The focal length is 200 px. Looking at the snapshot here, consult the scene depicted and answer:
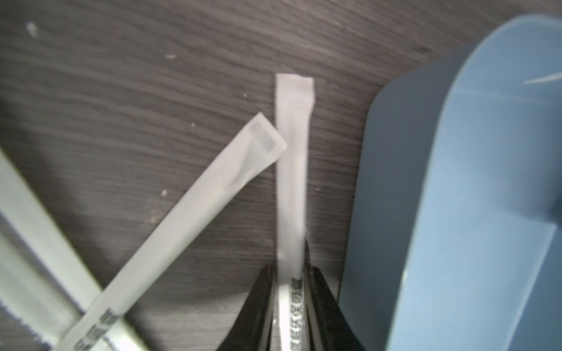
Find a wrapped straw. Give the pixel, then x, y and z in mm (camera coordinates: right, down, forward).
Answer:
(292,182), at (3, 5, 82)

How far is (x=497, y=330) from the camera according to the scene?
149 mm

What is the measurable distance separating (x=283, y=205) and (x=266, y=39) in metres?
0.060

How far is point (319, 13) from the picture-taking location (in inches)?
2.94

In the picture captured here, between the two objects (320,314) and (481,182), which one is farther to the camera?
(481,182)

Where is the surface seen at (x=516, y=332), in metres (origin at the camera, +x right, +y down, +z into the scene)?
(0.181, 0.119, 0.153)

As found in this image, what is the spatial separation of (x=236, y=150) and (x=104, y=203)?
0.169 ft

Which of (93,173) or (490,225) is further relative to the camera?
(490,225)

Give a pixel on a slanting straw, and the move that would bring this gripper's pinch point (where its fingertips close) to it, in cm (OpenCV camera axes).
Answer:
(195, 213), offset (-3.5, -3.5, -1.9)

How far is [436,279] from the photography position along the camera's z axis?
0.117 meters

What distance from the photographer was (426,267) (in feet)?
0.370

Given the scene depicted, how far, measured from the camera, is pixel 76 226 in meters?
0.072

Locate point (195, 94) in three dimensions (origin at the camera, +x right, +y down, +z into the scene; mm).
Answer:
(-32, -26, 71)

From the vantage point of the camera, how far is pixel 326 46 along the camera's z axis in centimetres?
7.8

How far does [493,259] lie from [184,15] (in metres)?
0.208

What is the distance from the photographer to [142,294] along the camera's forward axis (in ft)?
0.276

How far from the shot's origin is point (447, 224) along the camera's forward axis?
0.109 meters

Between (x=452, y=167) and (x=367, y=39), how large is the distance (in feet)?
0.243

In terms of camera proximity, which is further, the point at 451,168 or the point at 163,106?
the point at 451,168
